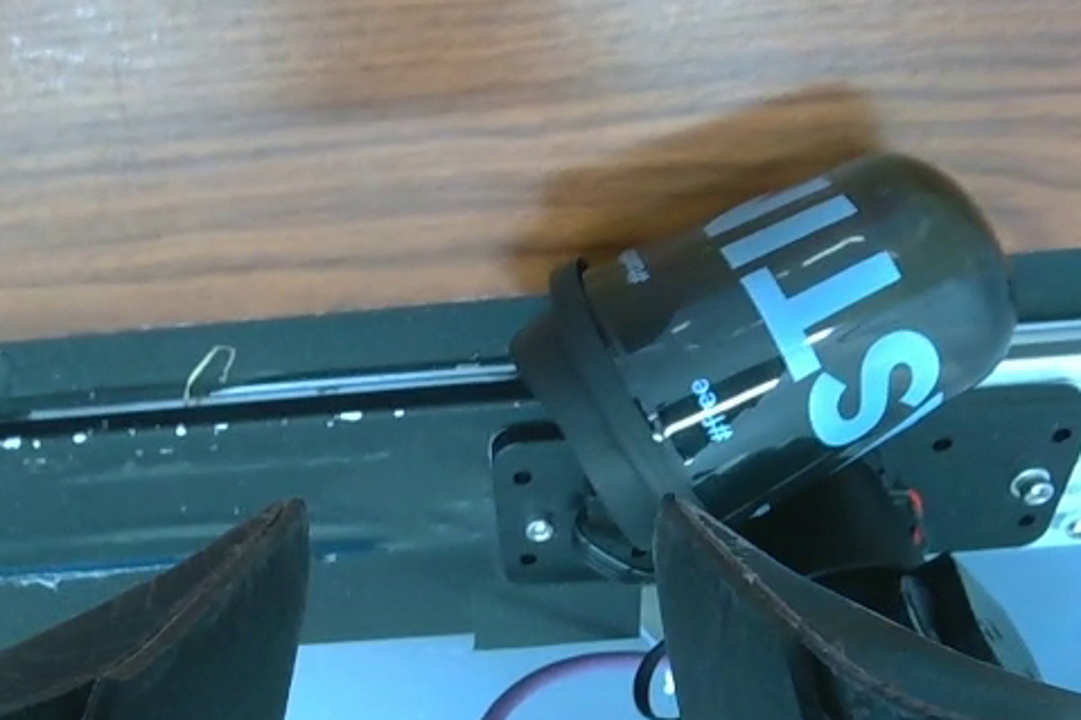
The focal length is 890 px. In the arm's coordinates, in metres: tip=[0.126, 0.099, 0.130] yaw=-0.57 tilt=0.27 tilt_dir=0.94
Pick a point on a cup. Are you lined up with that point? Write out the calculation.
Cup: pixel (786, 335)
Going straight down, the gripper lands at: (475, 217)
Error right in the picture: about 0.069 m
Error up in the picture: about -0.001 m
Picture right, in the arm's axes = (cos(yaw), sin(yaw)) = (cos(-0.57), sin(-0.57)) = (0.842, -0.540)
Picture up, in the arm's axes = (-sin(yaw), cos(yaw)) = (0.540, 0.842)
Move = error right * picture right + error up * picture up = 0.069 * (0.842, -0.540) + (-0.001) * (0.540, 0.842) = (0.058, -0.038) m
Target = tip + move = (0.126, 0.099) + (0.058, -0.038) = (0.184, 0.061) m
Length of the move = sqrt(0.058^2 + (-0.038)^2) = 0.069 m
Lined up (within 0.02 m)? 0.069 >= 0.02, so no
